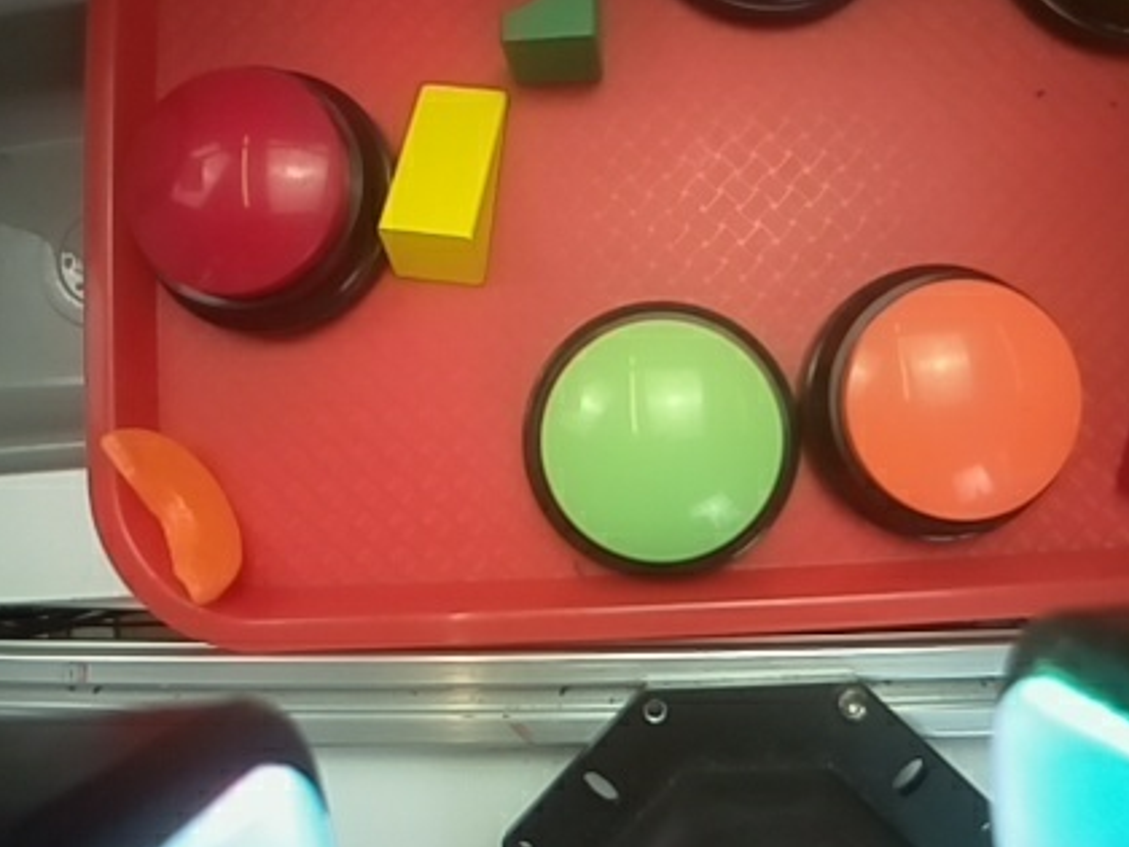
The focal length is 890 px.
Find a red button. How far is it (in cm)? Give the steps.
Location: (248, 189)
Opposite edges: (255, 68), (255, 326)
Span in pixels = 326 − 68 = 258 px
Actual span ≈ 9.0 cm
Depth = focal length × actual span / span in pixels = 890 × 9.0 / 258 = 31.0 cm
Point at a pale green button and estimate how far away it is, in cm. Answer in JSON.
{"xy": [659, 436], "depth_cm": 29.2}
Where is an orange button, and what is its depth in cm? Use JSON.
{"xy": [952, 401], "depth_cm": 29.3}
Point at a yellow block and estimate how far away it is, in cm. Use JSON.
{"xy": [447, 184], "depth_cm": 30.9}
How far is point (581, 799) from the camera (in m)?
0.291
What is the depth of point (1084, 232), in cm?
33.5
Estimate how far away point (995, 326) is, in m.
0.294
